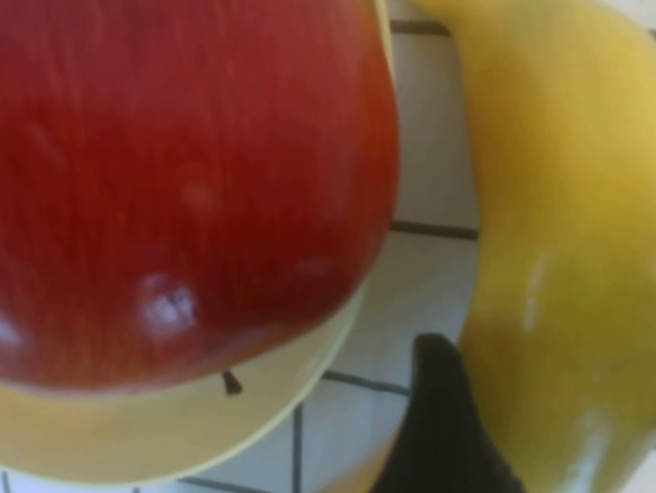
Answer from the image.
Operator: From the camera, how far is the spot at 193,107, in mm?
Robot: about 89 millimeters
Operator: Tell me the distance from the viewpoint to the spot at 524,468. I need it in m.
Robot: about 0.105 meters
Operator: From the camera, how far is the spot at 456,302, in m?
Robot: about 0.170 meters
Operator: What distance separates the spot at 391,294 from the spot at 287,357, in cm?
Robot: about 3.3 centimeters
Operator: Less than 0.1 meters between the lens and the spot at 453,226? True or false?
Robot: false
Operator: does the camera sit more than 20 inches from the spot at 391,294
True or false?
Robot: false
